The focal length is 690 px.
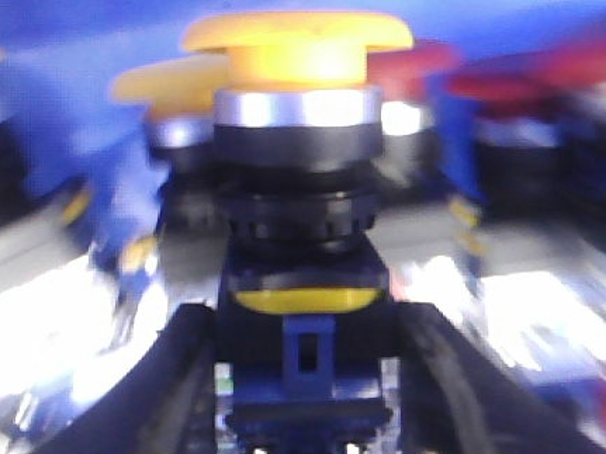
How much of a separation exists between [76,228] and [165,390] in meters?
0.09

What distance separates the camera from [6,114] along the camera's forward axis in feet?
0.51

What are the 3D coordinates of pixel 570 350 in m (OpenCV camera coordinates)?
(0.066, 0.030, 0.174)

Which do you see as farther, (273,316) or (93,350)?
(93,350)

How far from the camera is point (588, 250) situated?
0.558 ft

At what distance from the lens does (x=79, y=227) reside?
165 millimetres

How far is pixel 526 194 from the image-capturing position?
168 millimetres

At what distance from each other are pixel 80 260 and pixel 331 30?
8.8 cm

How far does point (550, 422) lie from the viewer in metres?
0.08

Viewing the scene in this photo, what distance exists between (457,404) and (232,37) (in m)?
0.06

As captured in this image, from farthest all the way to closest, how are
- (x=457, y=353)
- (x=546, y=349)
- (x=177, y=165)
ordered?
(x=546, y=349) > (x=177, y=165) > (x=457, y=353)

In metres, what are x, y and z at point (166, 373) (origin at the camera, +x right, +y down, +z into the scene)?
(-0.017, 0.018, 0.089)

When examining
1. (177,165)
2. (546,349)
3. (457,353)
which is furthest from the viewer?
(546,349)

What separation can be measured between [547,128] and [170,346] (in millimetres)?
107

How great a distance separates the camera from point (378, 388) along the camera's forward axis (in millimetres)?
105

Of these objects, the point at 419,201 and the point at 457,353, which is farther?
the point at 419,201

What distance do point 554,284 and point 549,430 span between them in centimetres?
10.1

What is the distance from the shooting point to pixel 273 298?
4.21 inches

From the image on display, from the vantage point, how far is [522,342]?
0.565ft

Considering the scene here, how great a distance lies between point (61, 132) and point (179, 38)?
1.60 inches

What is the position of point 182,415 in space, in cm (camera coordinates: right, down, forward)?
(-1.4, 2.2, 8.2)

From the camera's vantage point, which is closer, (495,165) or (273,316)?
(273,316)

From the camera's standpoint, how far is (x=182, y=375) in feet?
0.29
